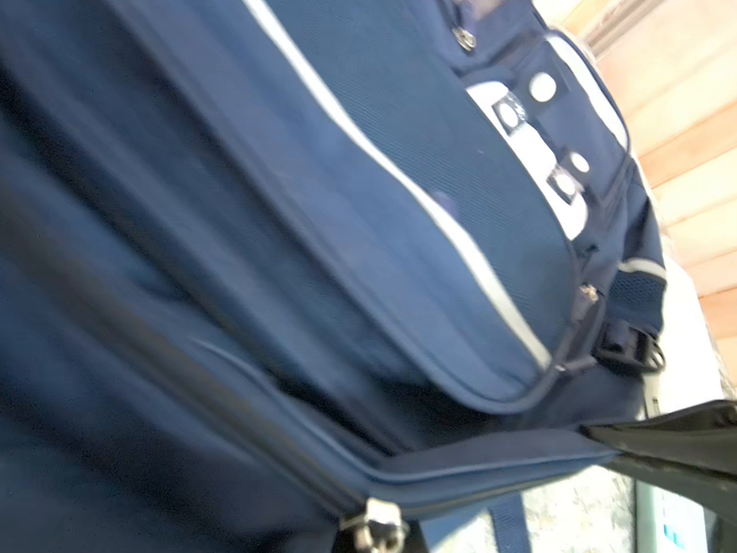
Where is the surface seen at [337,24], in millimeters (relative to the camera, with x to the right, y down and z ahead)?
(-11, -86, 137)

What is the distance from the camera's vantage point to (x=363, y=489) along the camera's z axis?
0.09 m

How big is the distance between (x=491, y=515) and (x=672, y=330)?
1.066 feet

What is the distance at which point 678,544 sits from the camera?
249mm

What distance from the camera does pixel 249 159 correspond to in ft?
0.27

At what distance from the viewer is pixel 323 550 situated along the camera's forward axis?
103 mm

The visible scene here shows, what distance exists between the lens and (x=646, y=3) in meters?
0.59

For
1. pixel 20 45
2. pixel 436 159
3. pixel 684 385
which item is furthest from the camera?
pixel 684 385

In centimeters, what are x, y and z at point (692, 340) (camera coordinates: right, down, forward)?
(36.6, 6.8, 38.8)

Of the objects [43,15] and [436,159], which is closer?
[43,15]

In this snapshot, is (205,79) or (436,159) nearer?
(205,79)

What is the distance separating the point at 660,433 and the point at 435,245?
11.2cm

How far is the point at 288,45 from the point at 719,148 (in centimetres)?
72.7

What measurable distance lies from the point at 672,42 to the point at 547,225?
654 millimetres

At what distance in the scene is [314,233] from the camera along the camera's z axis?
3.41 inches

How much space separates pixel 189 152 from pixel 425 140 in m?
0.10

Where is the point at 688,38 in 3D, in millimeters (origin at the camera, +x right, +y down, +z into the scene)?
(506, -350, 572)

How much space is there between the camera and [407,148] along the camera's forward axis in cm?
14.0

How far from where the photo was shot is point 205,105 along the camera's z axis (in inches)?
3.21

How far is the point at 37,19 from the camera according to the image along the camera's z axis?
0.07 meters

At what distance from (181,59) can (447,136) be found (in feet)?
0.35

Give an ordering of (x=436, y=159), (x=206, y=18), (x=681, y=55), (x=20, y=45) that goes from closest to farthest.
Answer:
(x=20, y=45)
(x=206, y=18)
(x=436, y=159)
(x=681, y=55)

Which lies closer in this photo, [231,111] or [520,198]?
[231,111]
